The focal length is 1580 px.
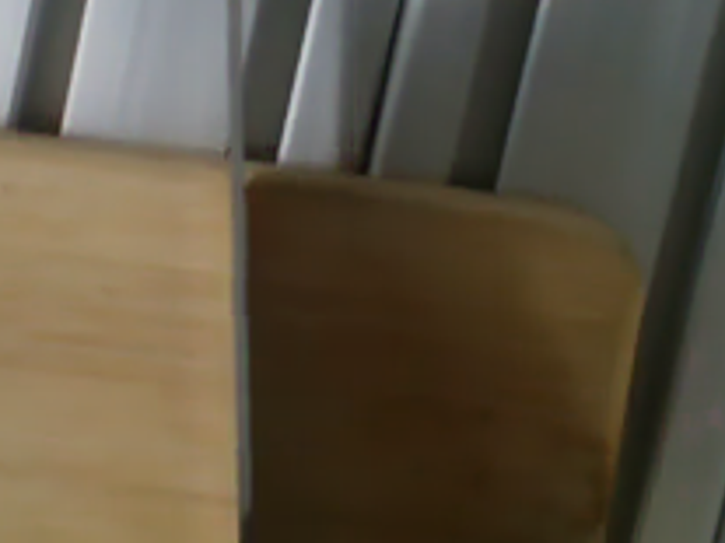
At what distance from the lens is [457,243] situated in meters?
0.277

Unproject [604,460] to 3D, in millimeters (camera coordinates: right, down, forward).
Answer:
(43, 34, 286)

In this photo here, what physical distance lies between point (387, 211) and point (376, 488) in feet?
0.162

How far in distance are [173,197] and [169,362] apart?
0.094 feet

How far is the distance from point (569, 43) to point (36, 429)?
0.116 m

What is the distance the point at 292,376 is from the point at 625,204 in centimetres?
6.7

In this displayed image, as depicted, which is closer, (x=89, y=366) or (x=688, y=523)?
(x=89, y=366)

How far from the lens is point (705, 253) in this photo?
290mm

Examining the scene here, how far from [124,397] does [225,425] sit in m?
0.018

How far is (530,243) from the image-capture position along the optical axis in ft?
0.913

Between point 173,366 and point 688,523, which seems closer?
point 173,366

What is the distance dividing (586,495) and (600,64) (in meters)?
0.077

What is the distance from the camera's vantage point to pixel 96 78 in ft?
0.913

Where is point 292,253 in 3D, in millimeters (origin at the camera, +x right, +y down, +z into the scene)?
(-12, -3, 275)

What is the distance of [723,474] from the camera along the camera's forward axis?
0.297 meters

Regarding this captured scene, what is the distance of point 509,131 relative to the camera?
0.931 ft

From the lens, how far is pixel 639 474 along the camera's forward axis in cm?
29.6

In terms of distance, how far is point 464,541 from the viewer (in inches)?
11.22

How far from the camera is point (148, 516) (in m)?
0.280

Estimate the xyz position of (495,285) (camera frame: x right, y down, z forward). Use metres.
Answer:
(0.023, 0.002, 0.279)
